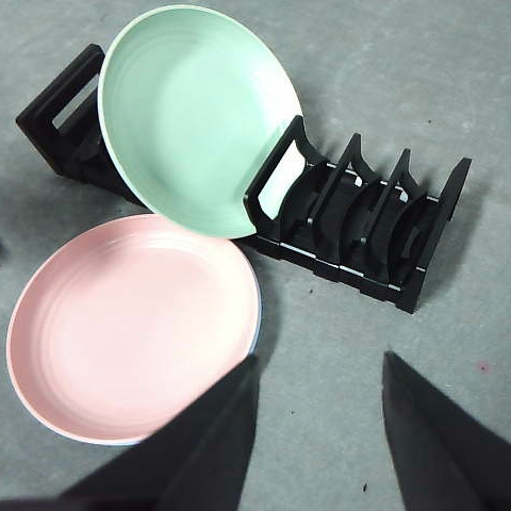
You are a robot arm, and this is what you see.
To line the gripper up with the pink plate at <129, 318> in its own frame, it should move 16.6 centimetres to the left and 13.3 centimetres down.
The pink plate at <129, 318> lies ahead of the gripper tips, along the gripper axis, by 26.9 centimetres.
